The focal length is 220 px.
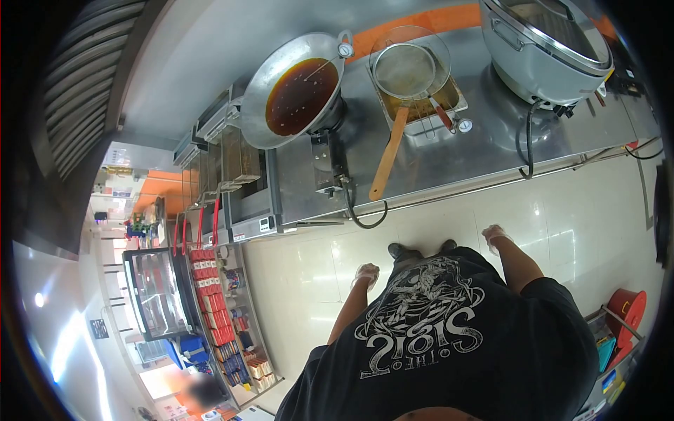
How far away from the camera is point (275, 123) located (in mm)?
794

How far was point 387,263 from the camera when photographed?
1.608 metres

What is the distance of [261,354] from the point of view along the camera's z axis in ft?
6.916

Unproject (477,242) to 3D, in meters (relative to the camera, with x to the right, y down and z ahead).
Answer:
(1.004, 0.211, 1.359)

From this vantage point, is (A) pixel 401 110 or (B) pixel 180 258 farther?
(B) pixel 180 258

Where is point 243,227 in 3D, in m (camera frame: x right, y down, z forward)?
(-0.606, 0.082, 1.220)

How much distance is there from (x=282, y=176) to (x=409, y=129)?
25.05 inches

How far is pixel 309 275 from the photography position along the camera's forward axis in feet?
6.893

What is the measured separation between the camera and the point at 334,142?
93.3 cm

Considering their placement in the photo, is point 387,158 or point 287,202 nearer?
point 387,158

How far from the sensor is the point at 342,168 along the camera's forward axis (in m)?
0.902

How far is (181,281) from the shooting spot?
1554 millimetres

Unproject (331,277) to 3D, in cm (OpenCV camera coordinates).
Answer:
(-9.8, 58.7, 191.8)

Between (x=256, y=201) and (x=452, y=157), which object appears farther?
(x=256, y=201)

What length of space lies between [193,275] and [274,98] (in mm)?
1849

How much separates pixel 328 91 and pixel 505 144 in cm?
93.4

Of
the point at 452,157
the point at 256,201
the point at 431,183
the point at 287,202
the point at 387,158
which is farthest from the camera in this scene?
the point at 256,201

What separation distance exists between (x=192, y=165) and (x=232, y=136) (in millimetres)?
462

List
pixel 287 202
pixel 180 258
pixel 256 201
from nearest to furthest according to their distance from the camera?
pixel 287 202
pixel 256 201
pixel 180 258

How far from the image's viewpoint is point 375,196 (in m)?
0.553

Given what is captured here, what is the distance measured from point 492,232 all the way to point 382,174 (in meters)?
0.461

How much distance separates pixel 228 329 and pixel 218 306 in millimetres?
265

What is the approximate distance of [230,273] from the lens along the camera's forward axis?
86.35 inches
